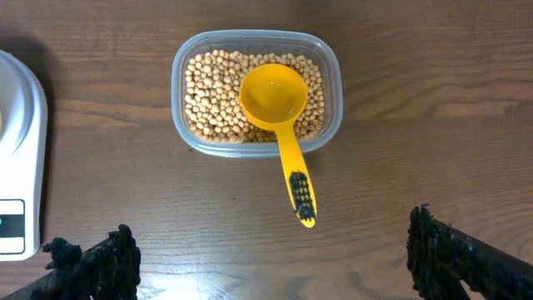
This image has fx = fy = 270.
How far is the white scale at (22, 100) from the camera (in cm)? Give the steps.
Real span ≈ 20.1 cm
Edges: (23, 64), (23, 258)
Span in pixels = 258 - 64 = 194 px
Depth = focal length * real span / span in pixels = 270 * 20.1 / 194 = 28.0 cm
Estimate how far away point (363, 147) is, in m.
0.335
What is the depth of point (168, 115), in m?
0.314
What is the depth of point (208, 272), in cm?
30.0
